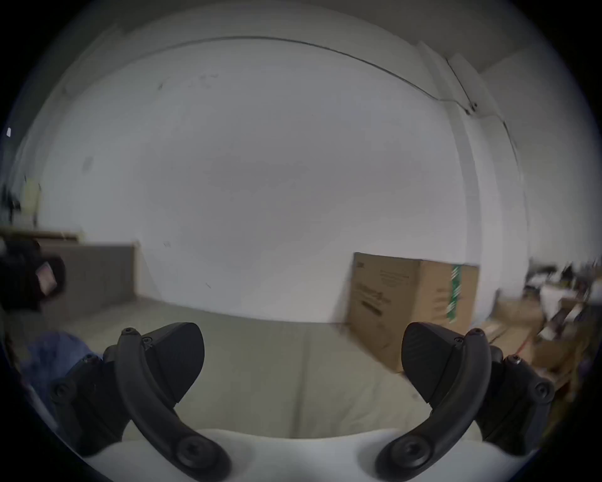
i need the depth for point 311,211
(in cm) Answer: Point 311,211 sits 111.7 centimeters from the camera.
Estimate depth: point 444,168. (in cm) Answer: Measured from the camera, point 444,168 is 125.3 centimeters away.
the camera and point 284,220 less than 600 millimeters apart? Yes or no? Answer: no
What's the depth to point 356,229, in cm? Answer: From the viewpoint of this photo, point 356,229 is 115.8 centimeters away.
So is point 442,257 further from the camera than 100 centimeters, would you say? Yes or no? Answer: yes
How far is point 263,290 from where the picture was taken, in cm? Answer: From where the picture was taken, point 263,290 is about 106.6 centimeters away.
